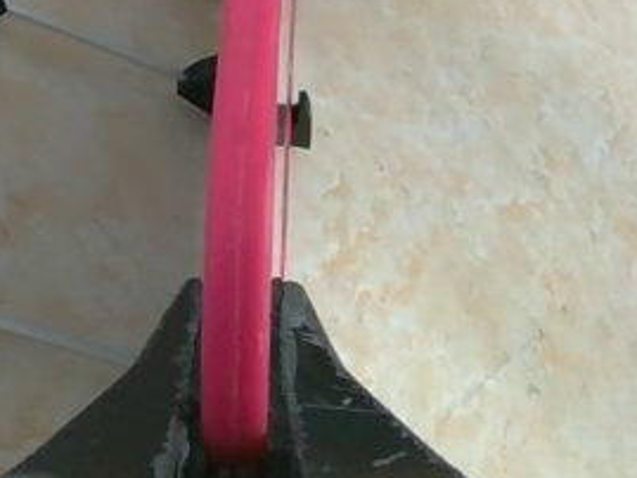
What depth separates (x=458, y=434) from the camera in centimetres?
49.9

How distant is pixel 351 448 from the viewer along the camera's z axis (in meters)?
0.09

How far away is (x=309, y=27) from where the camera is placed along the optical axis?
1.932ft

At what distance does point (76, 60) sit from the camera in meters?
0.45

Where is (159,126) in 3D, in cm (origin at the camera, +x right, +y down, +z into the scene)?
(-7.4, -5.2, 46.8)

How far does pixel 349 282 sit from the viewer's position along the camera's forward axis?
501 millimetres

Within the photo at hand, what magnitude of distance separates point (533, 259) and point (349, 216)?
147 mm

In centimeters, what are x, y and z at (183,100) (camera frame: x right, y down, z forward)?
(-6.6, -6.7, 48.7)

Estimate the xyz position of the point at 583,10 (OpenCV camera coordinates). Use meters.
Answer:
(0.217, -0.190, 0.856)

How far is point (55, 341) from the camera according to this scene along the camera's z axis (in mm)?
375

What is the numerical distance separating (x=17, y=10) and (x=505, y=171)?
329 millimetres

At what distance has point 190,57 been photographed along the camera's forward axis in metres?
0.51

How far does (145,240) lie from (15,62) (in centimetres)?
9.6

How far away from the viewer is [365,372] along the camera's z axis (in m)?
0.48

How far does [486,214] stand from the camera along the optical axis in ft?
2.00
